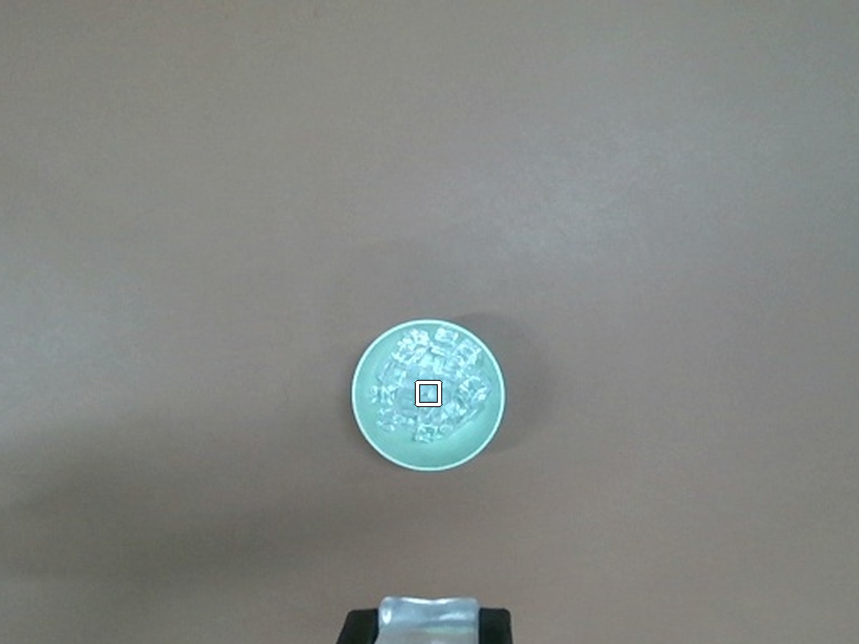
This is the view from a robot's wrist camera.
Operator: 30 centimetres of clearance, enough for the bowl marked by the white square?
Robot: yes
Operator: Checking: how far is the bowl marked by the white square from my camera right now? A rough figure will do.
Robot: I'd say 61 centimetres.
